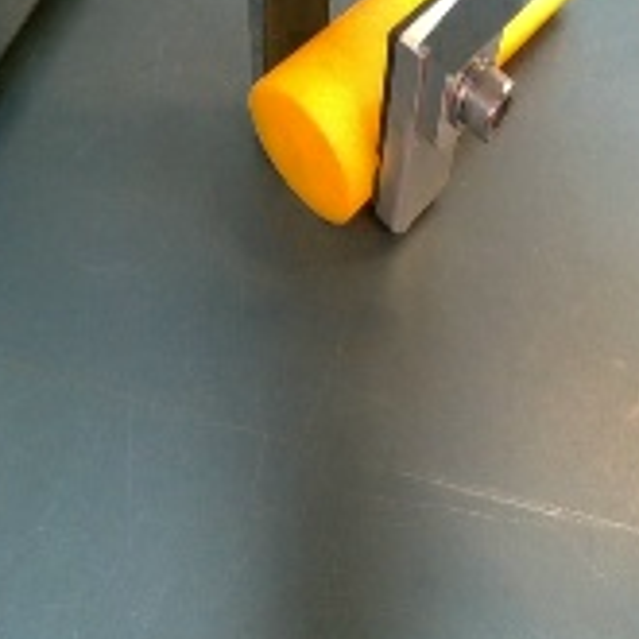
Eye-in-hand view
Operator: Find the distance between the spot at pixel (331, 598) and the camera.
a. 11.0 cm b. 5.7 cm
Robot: a. 11.0 cm
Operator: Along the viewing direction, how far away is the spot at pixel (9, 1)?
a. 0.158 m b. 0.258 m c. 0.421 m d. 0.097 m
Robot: a. 0.158 m
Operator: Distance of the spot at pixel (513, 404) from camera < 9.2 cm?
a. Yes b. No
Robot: b. No
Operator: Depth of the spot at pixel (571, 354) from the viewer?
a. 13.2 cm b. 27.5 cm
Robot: a. 13.2 cm
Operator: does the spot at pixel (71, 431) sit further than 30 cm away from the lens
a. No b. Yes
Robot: a. No
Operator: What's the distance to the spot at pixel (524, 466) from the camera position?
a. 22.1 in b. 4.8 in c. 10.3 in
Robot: b. 4.8 in
